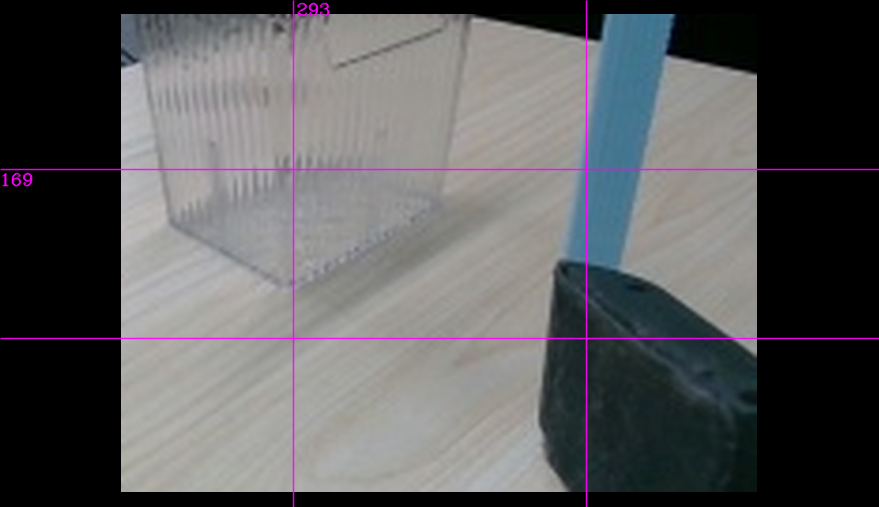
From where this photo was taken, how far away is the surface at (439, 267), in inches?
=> 13.2 inches
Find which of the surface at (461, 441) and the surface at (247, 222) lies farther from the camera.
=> the surface at (247, 222)
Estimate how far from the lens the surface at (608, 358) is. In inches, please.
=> 3.7 inches
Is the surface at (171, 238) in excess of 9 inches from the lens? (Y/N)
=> Y
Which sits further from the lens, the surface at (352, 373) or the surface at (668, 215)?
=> the surface at (668, 215)
